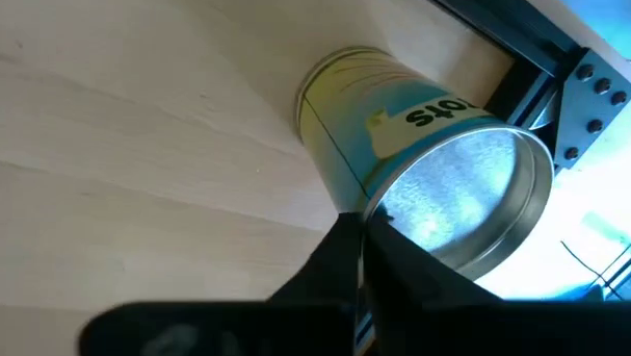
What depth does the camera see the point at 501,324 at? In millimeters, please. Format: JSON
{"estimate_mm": 35}
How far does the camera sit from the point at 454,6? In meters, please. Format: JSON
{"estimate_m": 0.159}
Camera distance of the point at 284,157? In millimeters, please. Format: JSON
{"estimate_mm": 184}
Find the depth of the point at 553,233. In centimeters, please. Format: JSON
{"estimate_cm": 29.2}
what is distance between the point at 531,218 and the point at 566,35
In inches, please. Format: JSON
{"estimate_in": 4.9}
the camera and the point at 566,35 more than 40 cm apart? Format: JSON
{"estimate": false}
